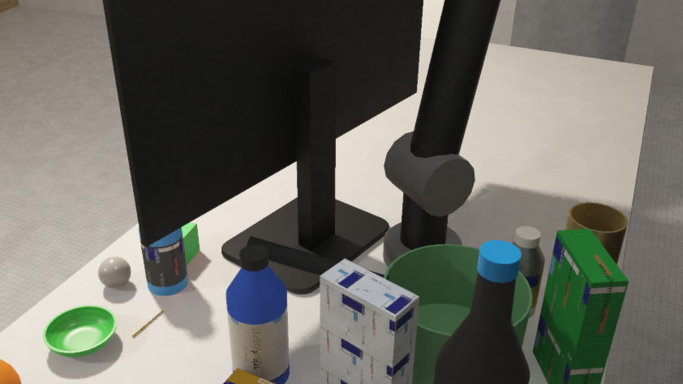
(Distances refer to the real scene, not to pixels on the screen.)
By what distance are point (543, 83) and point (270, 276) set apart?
3.508ft

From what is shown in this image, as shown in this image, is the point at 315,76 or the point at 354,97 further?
the point at 354,97

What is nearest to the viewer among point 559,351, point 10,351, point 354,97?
point 559,351

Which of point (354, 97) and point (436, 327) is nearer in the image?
point (436, 327)

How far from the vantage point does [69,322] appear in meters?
0.88

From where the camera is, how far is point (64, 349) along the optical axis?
0.84 metres

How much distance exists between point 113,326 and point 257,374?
0.21 meters

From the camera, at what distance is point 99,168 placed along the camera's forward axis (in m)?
2.79

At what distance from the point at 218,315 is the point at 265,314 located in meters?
0.19

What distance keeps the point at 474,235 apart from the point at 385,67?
0.944 feet

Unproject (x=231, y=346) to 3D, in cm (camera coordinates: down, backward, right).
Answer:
(17.1, -78.0, -12.2)

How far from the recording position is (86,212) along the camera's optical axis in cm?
251.2

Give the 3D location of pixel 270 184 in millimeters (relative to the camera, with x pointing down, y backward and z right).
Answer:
(-12, -1196, -121)

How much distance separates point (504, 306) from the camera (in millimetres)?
528

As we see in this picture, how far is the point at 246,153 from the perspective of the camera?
0.87 m

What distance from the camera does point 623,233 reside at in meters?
0.90

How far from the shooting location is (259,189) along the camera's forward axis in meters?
1.18
